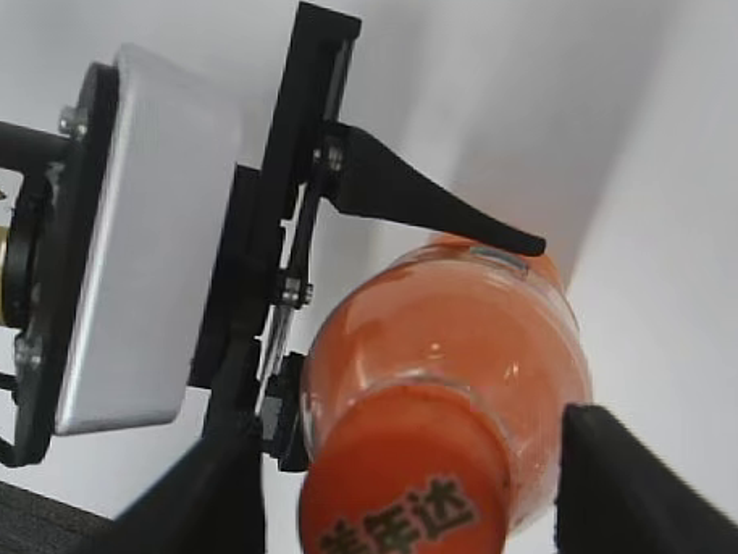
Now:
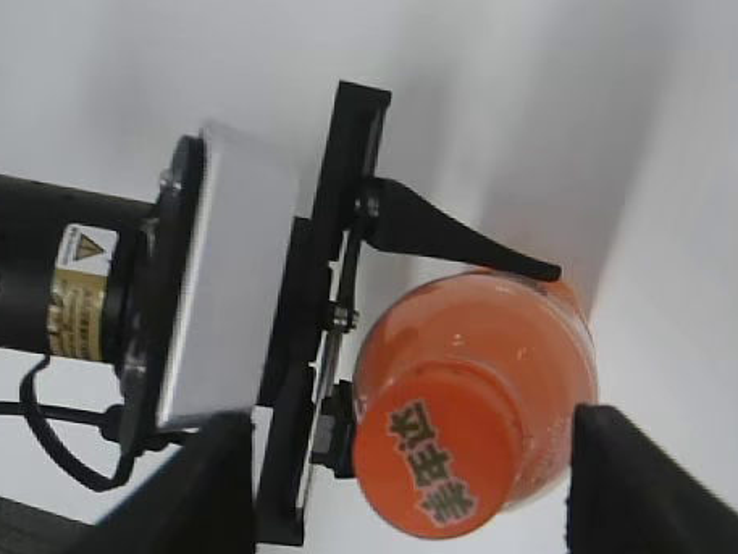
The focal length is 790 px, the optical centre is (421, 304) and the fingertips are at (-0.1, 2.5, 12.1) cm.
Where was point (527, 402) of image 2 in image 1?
[518, 442]
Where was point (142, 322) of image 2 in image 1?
[42, 298]
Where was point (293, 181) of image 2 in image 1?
[234, 132]
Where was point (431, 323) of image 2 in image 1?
[403, 319]
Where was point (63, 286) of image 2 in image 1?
out of view
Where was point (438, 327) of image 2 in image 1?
[411, 327]
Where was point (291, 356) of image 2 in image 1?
[232, 331]
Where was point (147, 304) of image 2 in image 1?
[47, 277]
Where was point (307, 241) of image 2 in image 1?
[254, 196]
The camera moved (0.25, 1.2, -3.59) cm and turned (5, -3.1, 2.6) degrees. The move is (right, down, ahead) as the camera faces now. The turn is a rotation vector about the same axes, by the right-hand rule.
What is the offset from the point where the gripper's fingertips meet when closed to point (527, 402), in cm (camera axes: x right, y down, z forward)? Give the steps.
Match in image 1: (518, 442)
Lens distortion: small
With the camera's turn undone = (518, 442) rotated by (-5, 3.1, -2.6) degrees = (572, 510)
Shift in y = 510 - 402 = 108 px
Pixels from centre = 510 - 304 = 206 px
Depth = (focal length × move down - pixels from centre × move ahead) / shift = (790 × 1.2 - 206 × (-3.59)) / 108 = (948 - (-739.54)) / 108 = 1687.54 / 108 = 15.6 cm
Right of the camera = (x - centre x) × depth / focal length = (527 - 421) × 15.6 / 790 = 2.1 cm
Down from the camera = (y - centre y) × depth / focal length = (402 - 304) × 15.6 / 790 = 1.9 cm
From the fingertips = (right, down, depth) - fingertips = (2.1, 1.9, 15.6) - (-0.1, 2.5, 12.1) = (2.2, -0.6, 3.5) cm
Between the fingers? no
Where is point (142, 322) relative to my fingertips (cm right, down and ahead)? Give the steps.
Match in image 1: (42, 298)
Lens distortion: small
With the camera's turn undone = (42, 298) rotated by (-5, 3.1, -2.6) degrees = (94, 382)
Shift in y = 382 - 322 = 60 px
Pixels from centre = 382 - 304 = 78 px
Depth = (focal length × move down - pixels from centre × move ahead) / shift = (790 × 1.2 - 78 × (-3.59)) / 60 = (948 - (-280.02)) / 60 = 1228.02 / 60 = 20.5 cm
Right of the camera = (x - centre x) × depth / focal length = (142 - 421) × 20.5 / 790 = -7.2 cm
Down from the camera = (y - centre y) × depth / focal length = (322 - 304) × 20.5 / 790 = 0.5 cm
From the fingertips = (right, down, depth) - fingertips = (-7.2, 0.5, 20.5) - (-0.1, 2.5, 12.1) = (-7.1, -2.0, 8.4) cm
Between the fingers? no
